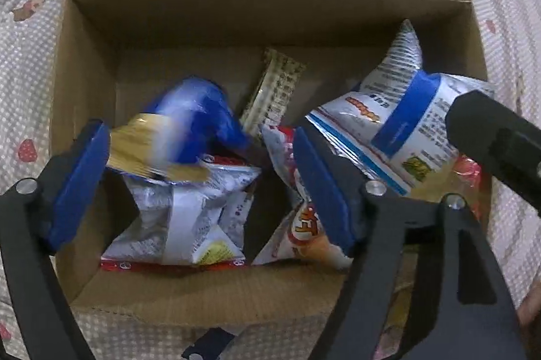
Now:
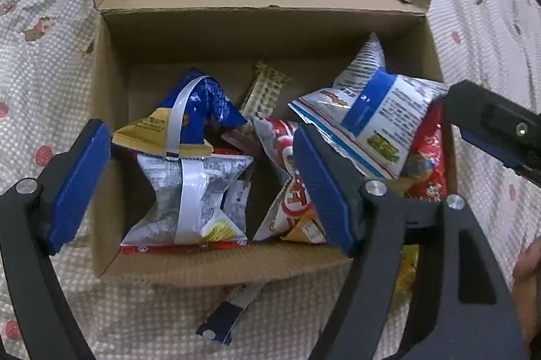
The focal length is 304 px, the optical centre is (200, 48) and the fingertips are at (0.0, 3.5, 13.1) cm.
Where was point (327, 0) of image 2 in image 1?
out of view
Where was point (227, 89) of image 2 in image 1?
[231, 81]
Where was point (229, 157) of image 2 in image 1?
[231, 168]
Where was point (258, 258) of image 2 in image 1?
[255, 288]
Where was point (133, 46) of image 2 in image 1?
[120, 29]
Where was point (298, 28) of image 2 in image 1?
[319, 9]
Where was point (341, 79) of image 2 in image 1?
[370, 80]
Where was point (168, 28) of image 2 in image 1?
[154, 9]
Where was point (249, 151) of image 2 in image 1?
[254, 161]
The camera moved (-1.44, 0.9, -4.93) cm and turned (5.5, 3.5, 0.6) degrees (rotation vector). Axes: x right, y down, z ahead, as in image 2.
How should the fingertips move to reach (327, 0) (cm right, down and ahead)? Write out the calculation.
In image 1: out of view, so can't triangulate
Estimated depth ≈ 22.6 cm
Right of the camera ≈ 10.1 cm
Down from the camera ≈ -3.8 cm
From the fingertips = (right, down, depth) - fingertips = (10.1, -3.8, 22.6) - (0.0, 3.5, 13.1) = (10.1, -7.3, 9.5) cm
Between the fingers? no
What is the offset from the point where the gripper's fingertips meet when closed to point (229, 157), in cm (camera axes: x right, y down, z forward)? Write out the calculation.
In image 1: (231, 168)
Lens distortion: small
Corrected for the turn = (231, 168) rotated by (-5.5, -3.5, -0.6) degrees = (215, 202)
Parallax in y = 202 - 157 = 45 px
Pixels from centre = 202 - 48 = 154 px
Depth = (focal length * move down - pixels from centre * move ahead) / parallax = (304 * 0.9 - 154 * (-4.93)) / 45 = (273.6 - (-759.22)) / 45 = 1032.82 / 45 = 23.0 cm
Right of the camera ≈ 2.3 cm
Down from the camera ≈ 8.7 cm
From the fingertips = (right, down, depth) - fingertips = (2.3, 8.7, 23.0) - (0.0, 3.5, 13.1) = (2.3, 5.2, 9.9) cm
Between the fingers? no
